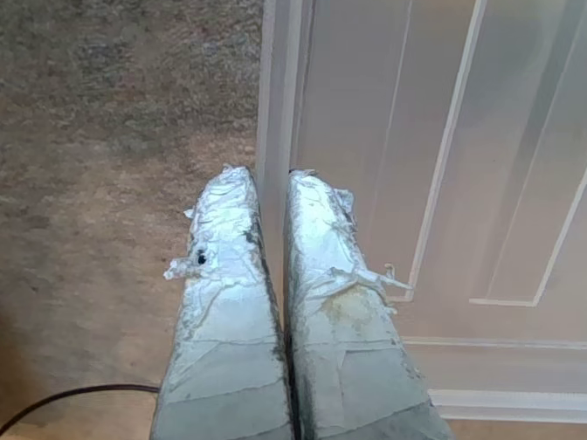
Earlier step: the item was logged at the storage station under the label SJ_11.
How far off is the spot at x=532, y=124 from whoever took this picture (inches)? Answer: 9.0 in
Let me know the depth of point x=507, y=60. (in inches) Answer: 8.5 in
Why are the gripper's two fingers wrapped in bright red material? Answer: The wrapping on the fingers isn't red; it is a whitish, silvery colour and looks worn.
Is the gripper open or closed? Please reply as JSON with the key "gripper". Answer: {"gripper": "closed"}
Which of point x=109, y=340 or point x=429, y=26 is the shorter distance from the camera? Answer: point x=429, y=26
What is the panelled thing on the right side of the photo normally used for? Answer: Closing off a doorway or cupboard
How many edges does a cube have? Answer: Twelve edges
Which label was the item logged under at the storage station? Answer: The item was logged under the label SJ_11.
